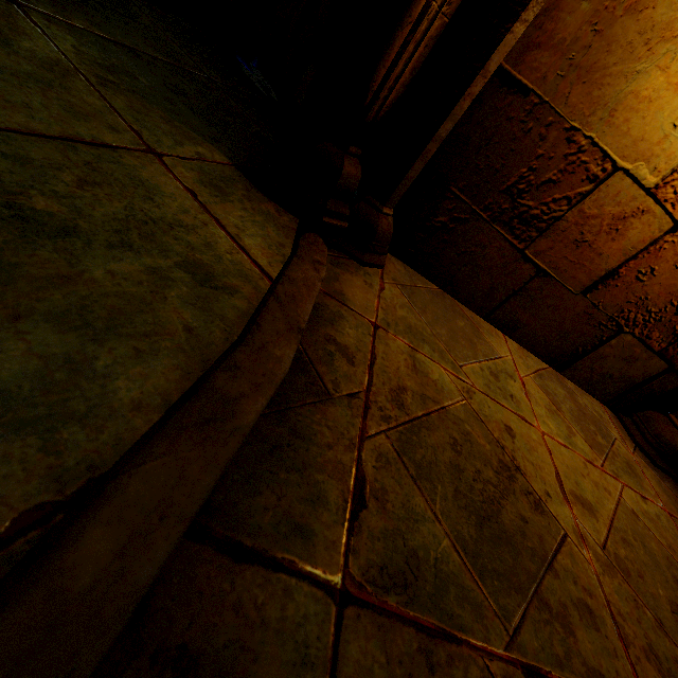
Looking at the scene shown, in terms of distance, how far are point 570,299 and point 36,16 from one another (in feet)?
11.2

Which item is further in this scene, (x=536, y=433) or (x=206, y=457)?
(x=536, y=433)

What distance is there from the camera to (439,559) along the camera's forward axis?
98 centimetres

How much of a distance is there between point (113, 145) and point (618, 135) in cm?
243

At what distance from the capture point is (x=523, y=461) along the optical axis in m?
1.58

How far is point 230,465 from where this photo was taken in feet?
2.70

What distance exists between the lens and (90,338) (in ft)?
2.52

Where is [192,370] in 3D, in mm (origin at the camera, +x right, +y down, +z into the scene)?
(-372, 79, 859)

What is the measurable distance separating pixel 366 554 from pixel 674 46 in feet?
8.34

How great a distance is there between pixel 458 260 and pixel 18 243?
7.34 ft

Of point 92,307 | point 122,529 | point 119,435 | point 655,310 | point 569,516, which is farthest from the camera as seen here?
point 655,310

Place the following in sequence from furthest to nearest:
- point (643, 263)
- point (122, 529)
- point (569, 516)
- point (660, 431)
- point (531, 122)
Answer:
point (660, 431), point (643, 263), point (531, 122), point (569, 516), point (122, 529)

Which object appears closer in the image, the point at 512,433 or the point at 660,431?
the point at 512,433

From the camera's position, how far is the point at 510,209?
2107 mm

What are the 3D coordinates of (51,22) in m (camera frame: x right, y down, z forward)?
(-1.42, -1.56, 1.67)

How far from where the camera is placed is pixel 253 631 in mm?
645

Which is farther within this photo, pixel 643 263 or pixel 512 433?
pixel 643 263

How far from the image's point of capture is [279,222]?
163 cm

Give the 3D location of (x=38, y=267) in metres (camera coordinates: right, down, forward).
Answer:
(-0.72, -0.17, 0.81)

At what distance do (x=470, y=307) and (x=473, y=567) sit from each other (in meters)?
1.88

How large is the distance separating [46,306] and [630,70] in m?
2.59

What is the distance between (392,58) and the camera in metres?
1.49

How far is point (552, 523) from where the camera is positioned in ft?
4.57
